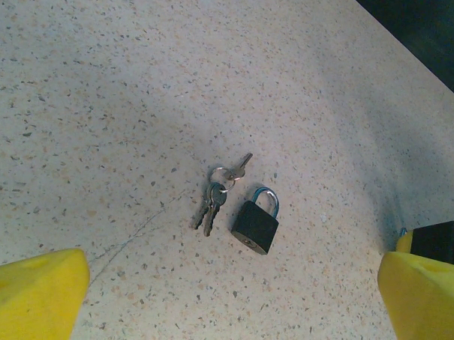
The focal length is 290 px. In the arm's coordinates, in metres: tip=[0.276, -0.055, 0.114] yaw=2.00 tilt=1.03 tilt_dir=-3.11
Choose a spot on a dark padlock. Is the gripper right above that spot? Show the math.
Dark padlock: at (256, 222)
Spot straight below the gripper: (138, 279)
Gap right in the image: about 0.078 m
Gap up in the image: about 0.041 m
Image right, in the arm's axes = (cos(yaw), sin(yaw)) = (cos(2.00), sin(2.00)) = (-0.416, 0.909)
Image up, in the arm's axes = (-sin(yaw), cos(yaw)) = (-0.909, -0.416)
Move = gap right * image right + gap up * image up = 0.078 * (-0.416, 0.909) + 0.041 * (-0.909, -0.416) = (-0.070, 0.054) m
Goal = tip + move = (0.276, -0.055) + (-0.070, 0.054) = (0.206, -0.001) m
Distance to move = sqrt((-0.070)^2 + 0.054^2) = 0.088 m
Lined up (within 0.02 m)? 0.088 >= 0.02, so no
